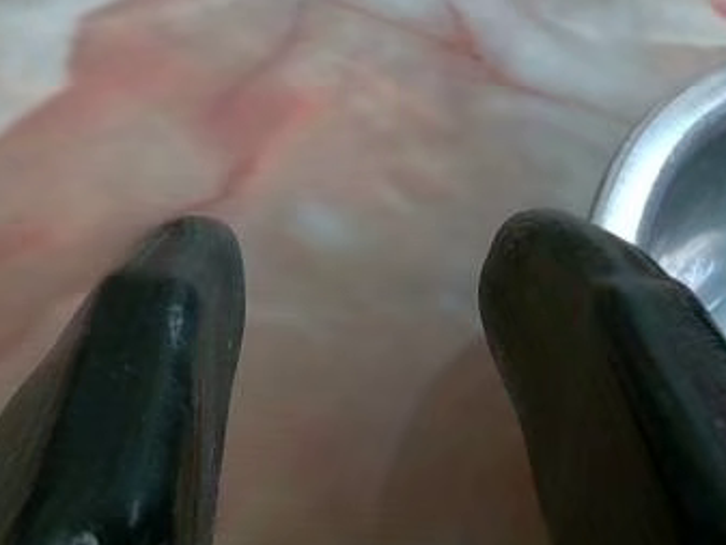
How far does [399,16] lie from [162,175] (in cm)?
7.9

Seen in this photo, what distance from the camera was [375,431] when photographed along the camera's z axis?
0.463 ft

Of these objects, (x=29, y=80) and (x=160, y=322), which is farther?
(x=29, y=80)

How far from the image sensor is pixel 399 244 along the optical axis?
0.541 ft

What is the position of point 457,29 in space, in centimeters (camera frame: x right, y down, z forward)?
(2.3, -5.9, 20.9)

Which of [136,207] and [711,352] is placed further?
[136,207]

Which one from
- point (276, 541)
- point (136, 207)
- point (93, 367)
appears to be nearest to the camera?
point (93, 367)

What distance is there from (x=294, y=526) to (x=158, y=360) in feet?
0.22

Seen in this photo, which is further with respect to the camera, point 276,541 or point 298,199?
point 298,199

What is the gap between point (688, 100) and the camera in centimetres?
13.9

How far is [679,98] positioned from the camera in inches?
5.54

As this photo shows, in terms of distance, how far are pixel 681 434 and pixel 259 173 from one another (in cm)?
11.4

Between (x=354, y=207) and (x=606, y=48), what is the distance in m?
0.10

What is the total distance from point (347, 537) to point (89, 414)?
0.07 metres

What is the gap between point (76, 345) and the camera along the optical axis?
0.226 feet

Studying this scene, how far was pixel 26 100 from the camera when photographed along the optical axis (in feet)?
0.52

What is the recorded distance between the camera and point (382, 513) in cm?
13.4

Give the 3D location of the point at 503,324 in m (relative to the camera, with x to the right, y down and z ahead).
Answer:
(0.016, 0.006, 0.102)

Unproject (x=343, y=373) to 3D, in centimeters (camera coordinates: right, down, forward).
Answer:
(-0.3, 1.6, 14.5)

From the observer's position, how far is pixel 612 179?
5.14 inches

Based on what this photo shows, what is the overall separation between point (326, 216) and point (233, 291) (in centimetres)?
6.2

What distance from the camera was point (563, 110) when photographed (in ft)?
0.67

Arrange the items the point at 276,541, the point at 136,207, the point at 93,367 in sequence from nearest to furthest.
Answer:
the point at 93,367 → the point at 276,541 → the point at 136,207
